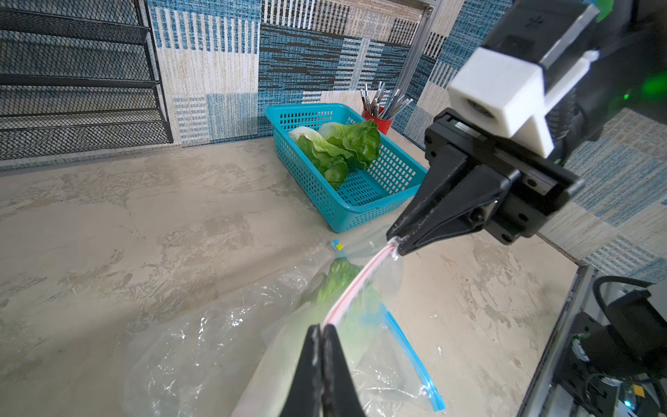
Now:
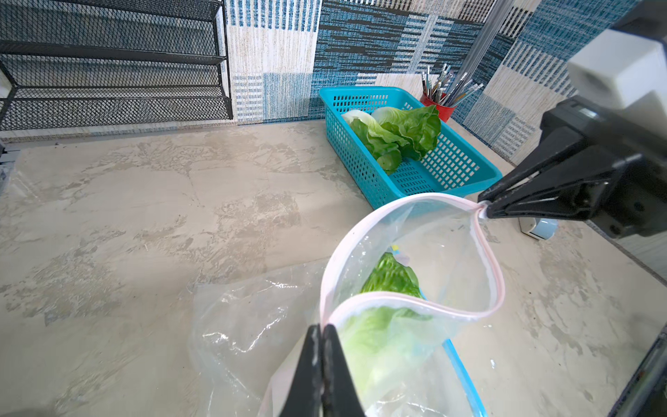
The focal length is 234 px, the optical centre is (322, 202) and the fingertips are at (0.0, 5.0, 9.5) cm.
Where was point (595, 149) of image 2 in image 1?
[481, 169]
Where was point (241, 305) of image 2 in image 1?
[190, 339]
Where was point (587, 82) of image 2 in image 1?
[468, 105]
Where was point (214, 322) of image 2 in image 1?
[157, 364]
